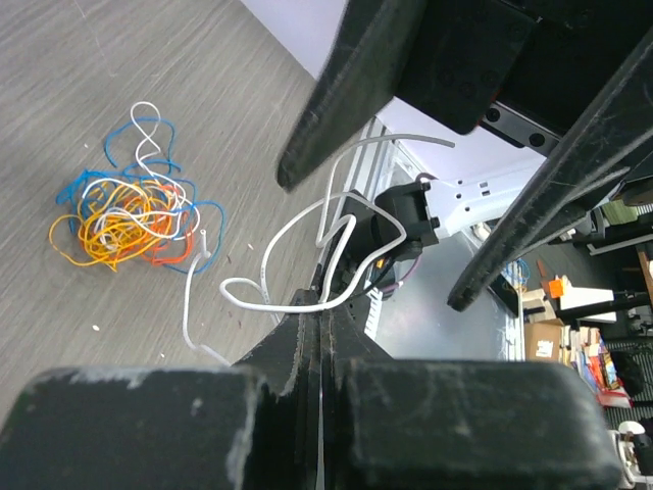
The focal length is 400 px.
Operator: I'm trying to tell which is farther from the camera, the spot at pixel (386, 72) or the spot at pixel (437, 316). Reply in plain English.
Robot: The spot at pixel (437, 316) is further away.
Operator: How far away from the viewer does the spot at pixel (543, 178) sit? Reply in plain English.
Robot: Estimated at 4.1 inches.
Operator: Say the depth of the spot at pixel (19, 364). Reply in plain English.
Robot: I'd estimate 11.5 inches.
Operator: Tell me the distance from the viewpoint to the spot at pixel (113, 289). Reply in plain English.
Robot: I'd estimate 13.9 inches.
